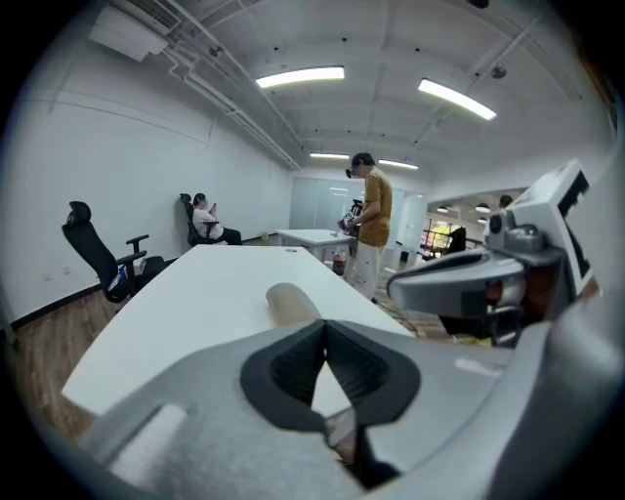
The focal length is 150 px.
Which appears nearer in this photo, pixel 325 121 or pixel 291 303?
pixel 291 303

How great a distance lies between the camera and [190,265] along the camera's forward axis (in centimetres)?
41.4

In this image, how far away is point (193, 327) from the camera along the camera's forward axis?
0.637 feet

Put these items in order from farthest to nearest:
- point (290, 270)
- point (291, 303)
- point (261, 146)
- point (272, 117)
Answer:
1. point (261, 146)
2. point (272, 117)
3. point (290, 270)
4. point (291, 303)

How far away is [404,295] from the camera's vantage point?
0.10 meters

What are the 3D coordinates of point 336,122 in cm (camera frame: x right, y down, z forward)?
(48.8, -347.4, 334.0)

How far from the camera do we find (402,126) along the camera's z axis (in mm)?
2891

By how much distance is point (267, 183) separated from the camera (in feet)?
13.48

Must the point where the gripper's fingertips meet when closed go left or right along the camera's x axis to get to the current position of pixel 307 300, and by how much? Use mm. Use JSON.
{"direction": "left", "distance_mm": 30}

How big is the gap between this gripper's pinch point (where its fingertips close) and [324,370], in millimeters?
137

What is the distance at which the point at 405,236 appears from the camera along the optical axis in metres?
5.32

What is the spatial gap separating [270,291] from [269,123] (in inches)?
171.63

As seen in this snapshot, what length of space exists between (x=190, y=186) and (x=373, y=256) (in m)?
2.90

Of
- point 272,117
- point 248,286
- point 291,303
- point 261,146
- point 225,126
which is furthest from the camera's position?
point 261,146

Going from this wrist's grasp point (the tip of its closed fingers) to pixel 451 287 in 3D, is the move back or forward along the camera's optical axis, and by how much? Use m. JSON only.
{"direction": "back", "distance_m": 0.032}

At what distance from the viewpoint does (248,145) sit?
300.7cm

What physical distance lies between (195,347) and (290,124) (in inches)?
200.54

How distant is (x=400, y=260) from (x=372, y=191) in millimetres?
3172

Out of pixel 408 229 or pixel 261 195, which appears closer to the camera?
pixel 261 195

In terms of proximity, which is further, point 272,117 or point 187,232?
point 272,117

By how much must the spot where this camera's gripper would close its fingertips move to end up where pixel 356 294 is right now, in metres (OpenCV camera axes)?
(0.102, 0.081, 0.298)

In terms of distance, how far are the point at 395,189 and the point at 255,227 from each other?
4.77 meters

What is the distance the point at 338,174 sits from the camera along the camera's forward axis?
4847 mm

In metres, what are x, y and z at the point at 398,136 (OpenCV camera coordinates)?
(2.333, -3.260, 3.371)

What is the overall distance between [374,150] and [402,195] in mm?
1872

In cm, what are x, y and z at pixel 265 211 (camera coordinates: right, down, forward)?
(-163.4, -111.8, 428.3)

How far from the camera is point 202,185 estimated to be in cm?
211.8
